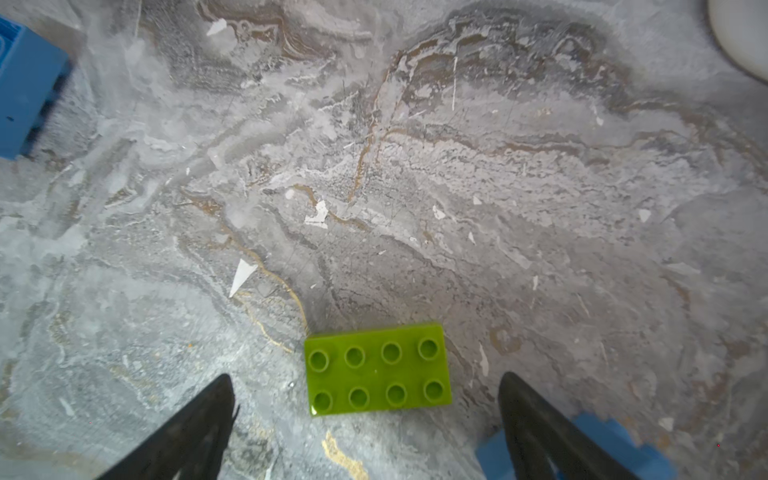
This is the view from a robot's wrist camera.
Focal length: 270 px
Operator: Suppose a coordinate system puts the blue lego at (644,461) at a higher x than the lime green lego at (382,369). Toward which image side, left or right, does x increase?
Robot: right
Operator: After rotating the frame by 180°, which direction from the blue lego at (644,461), left or right, would you look to find the lime green lego at (382,369)?
Robot: right
Operator: After rotating the image 180 degrees, would the lime green lego at (382,369) be shown higher than the blue lego at (644,461)?
Robot: no
